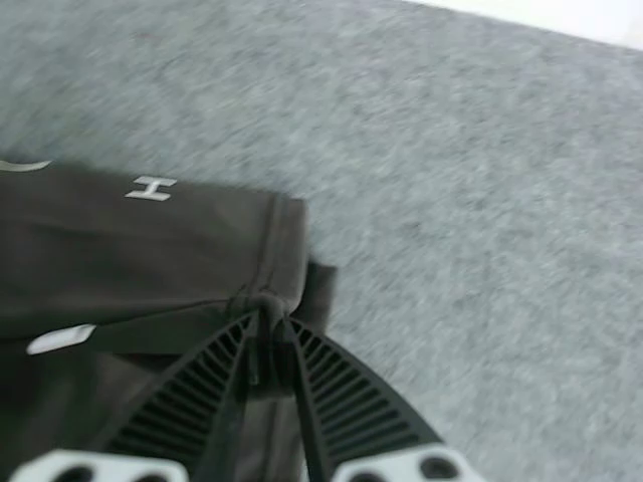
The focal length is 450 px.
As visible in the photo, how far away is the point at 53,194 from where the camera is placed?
21.5 cm

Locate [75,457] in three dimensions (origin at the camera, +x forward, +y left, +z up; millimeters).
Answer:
(72, 40, -35)

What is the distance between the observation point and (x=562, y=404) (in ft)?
0.787

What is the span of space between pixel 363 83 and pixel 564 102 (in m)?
0.132

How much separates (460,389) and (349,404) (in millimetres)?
164

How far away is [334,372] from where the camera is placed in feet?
0.334

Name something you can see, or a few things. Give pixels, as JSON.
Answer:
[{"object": "pale label", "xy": [60, 340]}]

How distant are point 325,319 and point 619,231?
0.187 metres

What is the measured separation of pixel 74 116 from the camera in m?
0.252

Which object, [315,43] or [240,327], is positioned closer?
[240,327]

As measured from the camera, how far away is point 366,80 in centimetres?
28.1

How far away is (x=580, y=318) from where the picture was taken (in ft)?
0.835

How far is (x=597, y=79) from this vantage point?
30.2cm

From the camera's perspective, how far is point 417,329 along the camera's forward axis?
9.52 inches

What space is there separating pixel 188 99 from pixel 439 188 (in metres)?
0.155

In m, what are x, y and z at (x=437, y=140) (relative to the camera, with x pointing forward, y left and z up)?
(0.275, -0.066, 0.061)

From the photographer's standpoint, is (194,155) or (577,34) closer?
(194,155)

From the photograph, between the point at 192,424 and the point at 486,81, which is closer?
the point at 192,424
